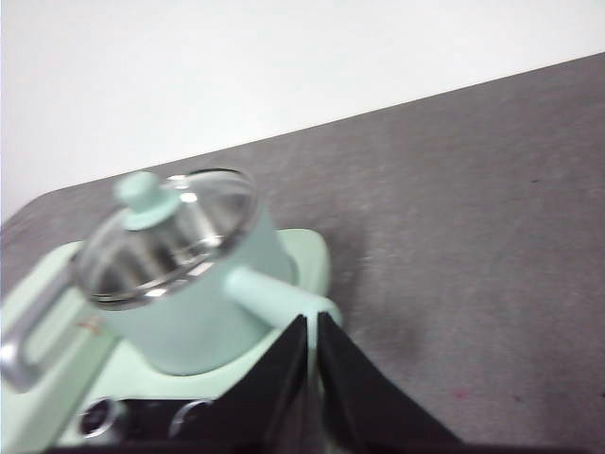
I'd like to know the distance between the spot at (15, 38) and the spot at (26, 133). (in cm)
Roughly 21.1 cm.

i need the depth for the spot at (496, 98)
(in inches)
The depth is 24.1 in.

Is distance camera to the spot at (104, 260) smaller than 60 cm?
yes

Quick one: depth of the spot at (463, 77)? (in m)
Somewhere near 0.662 m.

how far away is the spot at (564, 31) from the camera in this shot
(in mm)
596 mm.

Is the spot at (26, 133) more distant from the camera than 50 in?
no

